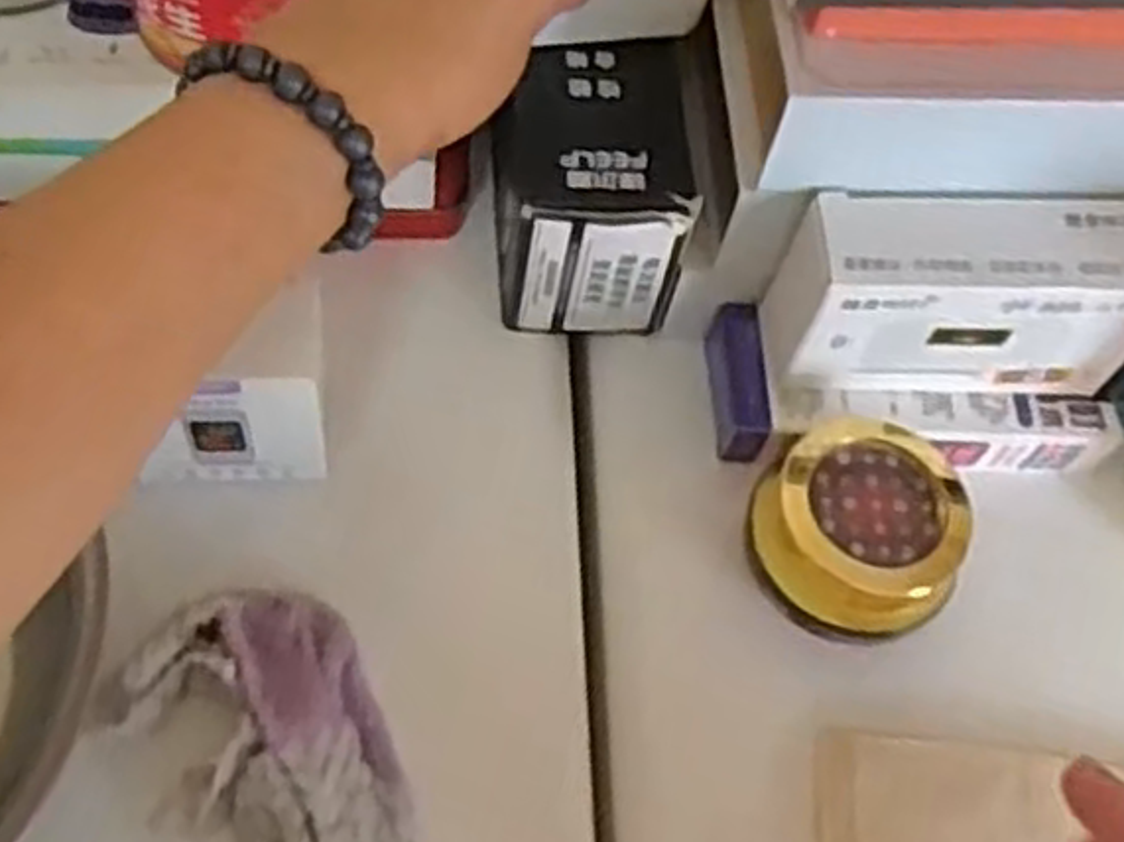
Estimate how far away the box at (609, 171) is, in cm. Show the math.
Endpoints: (592, 45), (592, 334)
Actual span ≈ 10.8 cm
Span in the image = 334 − 45 = 289 px
Focal length ≈ 1330 px
Distance = focal length × actual span / span in the image = 1330 × 10.8 / 289 = 49.7 cm
